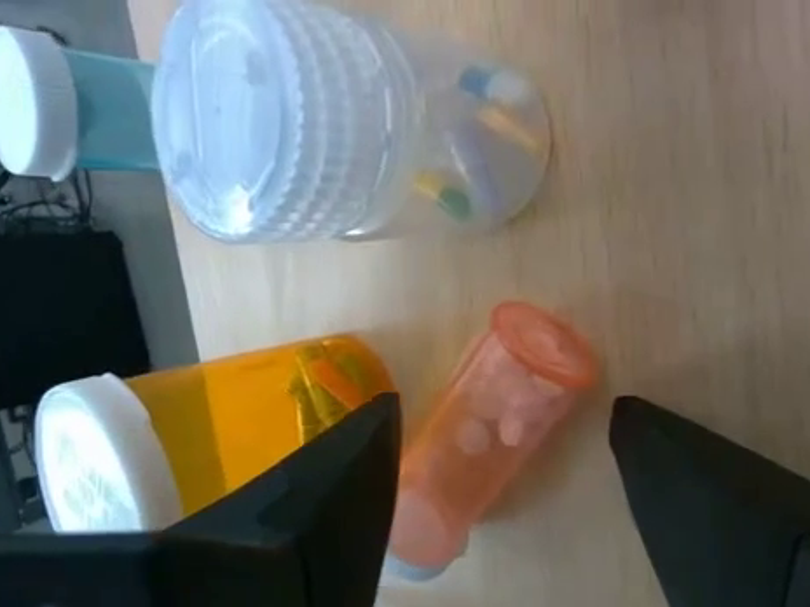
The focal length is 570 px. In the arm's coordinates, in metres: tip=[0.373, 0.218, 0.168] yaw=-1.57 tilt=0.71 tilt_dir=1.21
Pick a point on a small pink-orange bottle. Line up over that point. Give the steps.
Small pink-orange bottle: pixel (491, 428)
Where the gripper would land: (513, 417)
Gap right in the picture ≈ -0.003 m
Gap up in the picture ≈ -0.001 m
Picture right, in the arm's axes = (cos(yaw), sin(yaw)) = (cos(-1.57), sin(-1.57)) = (0.001, -1.000)
Picture up, in the arm's axes = (-sin(yaw), cos(yaw)) = (1.000, 0.001)
Move = gap right × picture right + gap up × picture up = -0.003 × (0.001, -1.000) + (-0.001) × (1.000, 0.001) = (-0.001, 0.003) m
New position = tip + move = (0.373, 0.218) + (-0.001, 0.003) = (0.372, 0.221) m
Length of the move = √((-0.001)² + 0.003²) = 0.003 m
Lined up already (within 0.02 m)? 0.003 < 0.02, so yes
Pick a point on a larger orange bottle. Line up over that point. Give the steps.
Larger orange bottle: pixel (220, 435)
Where the gripper would land: (513, 417)
Gap right in the picture ≈ -0.048 m
Gap up in the picture ≈ -0.004 m
Picture right, in the arm's axes = (cos(yaw), sin(yaw)) = (cos(-1.57), sin(-1.57)) = (0.001, -1.000)
Picture up, in the arm's axes = (-sin(yaw), cos(yaw)) = (1.000, 0.001)
Move = gap right × picture right + gap up × picture up = -0.048 × (0.001, -1.000) + (-0.004) × (1.000, 0.001) = (-0.004, 0.048) m
New position = tip + move = (0.373, 0.218) + (-0.004, 0.048) = (0.369, 0.266) m
Length of the move = √((-0.004)² + 0.048²) = 0.048 m
Lined up already (within 0.02 m)? 0.048 ≥ 0.02, so no
